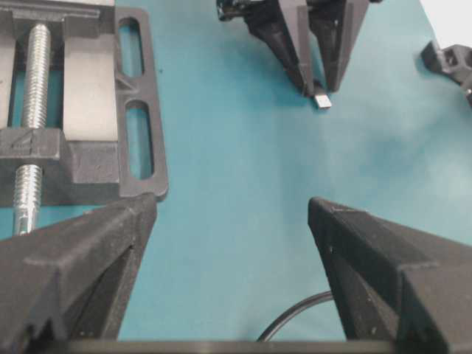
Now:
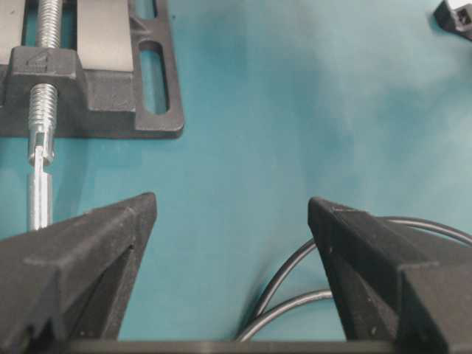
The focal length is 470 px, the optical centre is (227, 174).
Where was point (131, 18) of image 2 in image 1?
[118, 80]
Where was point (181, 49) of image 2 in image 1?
[168, 105]
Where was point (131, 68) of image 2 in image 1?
[116, 137]
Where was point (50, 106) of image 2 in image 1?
[34, 188]
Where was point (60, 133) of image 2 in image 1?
[46, 203]
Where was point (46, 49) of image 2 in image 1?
[31, 130]
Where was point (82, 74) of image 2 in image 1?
[67, 148]
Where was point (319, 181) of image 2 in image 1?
[300, 241]
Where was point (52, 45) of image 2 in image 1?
[38, 122]
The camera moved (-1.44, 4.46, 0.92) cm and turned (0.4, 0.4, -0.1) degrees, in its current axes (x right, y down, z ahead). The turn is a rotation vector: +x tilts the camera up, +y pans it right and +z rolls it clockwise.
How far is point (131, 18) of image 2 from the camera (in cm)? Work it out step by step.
Match in image 1: (118, 80)
Lens distortion: small
Without the rotation = (118, 80) rotated by (-0.4, -0.4, 0.1) degrees = (115, 83)
Parallax in y = 83 - 18 = 65 px
Pixels from centre = 83 - 174 = -91 px
Depth = (focal length × move down - pixels from centre × move ahead) / parallax = (470 × 4.46 - (-91) × 0.92) / 65 = (2096.2 - (-83.72)) / 65 = 2179.92 / 65 = 33.5 cm
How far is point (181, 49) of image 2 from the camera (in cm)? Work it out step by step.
Match in image 1: (168, 105)
Lens distortion: small
Without the rotation = (168, 105) rotated by (-0.4, -0.4, 0.1) degrees = (165, 108)
Parallax in y = 108 - 49 = 59 px
Pixels from centre = 108 - 174 = -66 px
Depth = (focal length × move down - pixels from centre × move ahead) / parallax = (470 × 4.46 - (-66) × 0.92) / 59 = (2096.2 - (-60.72)) / 59 = 2156.92 / 59 = 36.6 cm
